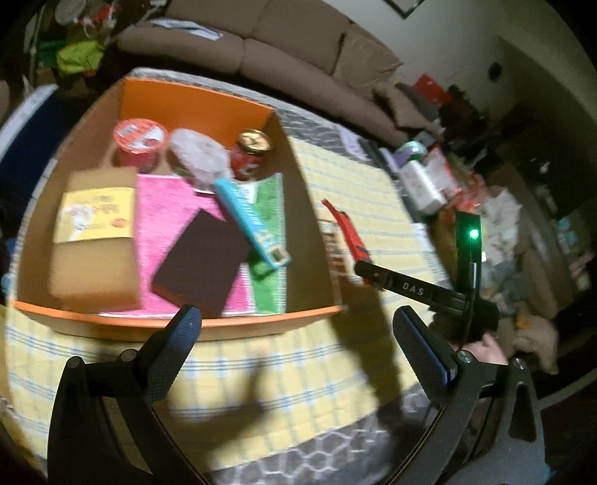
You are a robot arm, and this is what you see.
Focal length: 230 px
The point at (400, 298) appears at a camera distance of 38.3 centimetres.
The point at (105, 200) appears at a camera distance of 13.7 centimetres.
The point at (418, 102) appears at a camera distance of 123.1 centimetres.
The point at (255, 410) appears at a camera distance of 17.3 centimetres.
